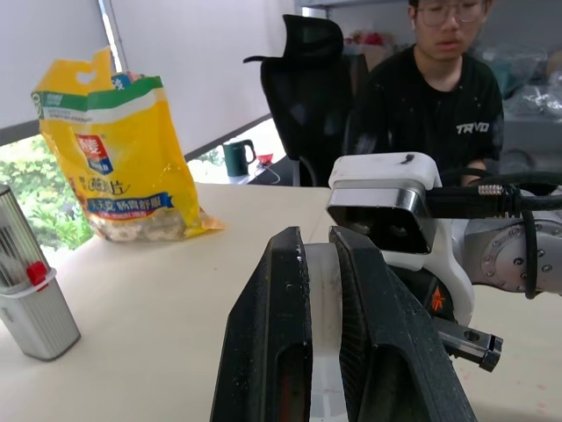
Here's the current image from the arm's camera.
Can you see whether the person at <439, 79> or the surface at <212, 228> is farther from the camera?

The person at <439, 79>.

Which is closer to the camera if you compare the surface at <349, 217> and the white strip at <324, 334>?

The white strip at <324, 334>.

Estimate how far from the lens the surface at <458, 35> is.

80.8 cm.

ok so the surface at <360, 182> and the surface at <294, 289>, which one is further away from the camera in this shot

The surface at <360, 182>.

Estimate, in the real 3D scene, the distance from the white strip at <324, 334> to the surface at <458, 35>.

94.8 cm.

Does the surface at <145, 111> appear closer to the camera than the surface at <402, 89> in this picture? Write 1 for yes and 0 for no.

1

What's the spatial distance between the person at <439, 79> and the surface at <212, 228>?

73.1 cm.

